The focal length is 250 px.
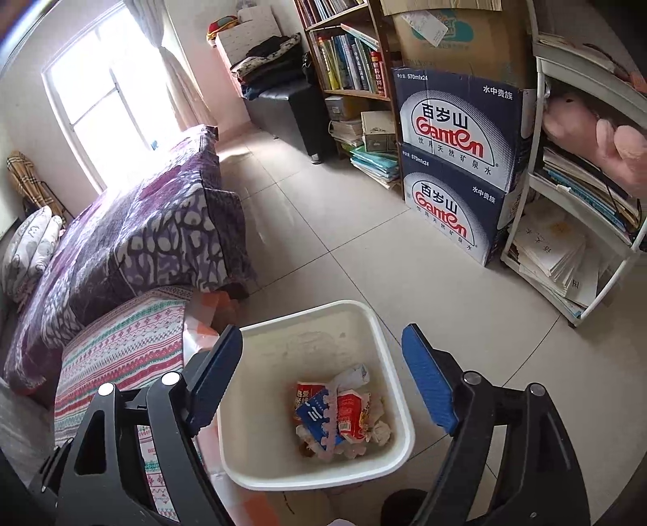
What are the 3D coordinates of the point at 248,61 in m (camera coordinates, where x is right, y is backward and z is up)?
(-0.499, -1.183, 1.337)

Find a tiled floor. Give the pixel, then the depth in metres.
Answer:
[364, 243], 0.757 metres

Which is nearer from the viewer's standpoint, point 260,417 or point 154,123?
point 260,417

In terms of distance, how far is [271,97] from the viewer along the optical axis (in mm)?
1081

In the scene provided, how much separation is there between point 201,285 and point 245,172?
1057 mm

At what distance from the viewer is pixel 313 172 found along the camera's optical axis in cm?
113.3

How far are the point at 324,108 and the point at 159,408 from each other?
118.1 centimetres

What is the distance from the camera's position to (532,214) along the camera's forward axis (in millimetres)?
484

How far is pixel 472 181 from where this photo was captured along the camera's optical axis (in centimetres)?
47.9

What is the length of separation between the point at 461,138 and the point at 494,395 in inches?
22.42

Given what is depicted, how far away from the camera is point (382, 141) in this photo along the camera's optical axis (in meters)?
0.743

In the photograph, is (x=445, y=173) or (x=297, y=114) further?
(x=297, y=114)

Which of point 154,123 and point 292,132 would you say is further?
point 154,123

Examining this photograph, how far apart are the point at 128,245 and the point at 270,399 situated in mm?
477

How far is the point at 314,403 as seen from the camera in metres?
0.406

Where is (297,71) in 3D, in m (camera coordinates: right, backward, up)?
(-0.179, -1.294, 1.285)

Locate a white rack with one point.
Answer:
(566, 251)

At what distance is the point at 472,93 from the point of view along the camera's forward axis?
342 mm

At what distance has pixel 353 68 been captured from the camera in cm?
69.9
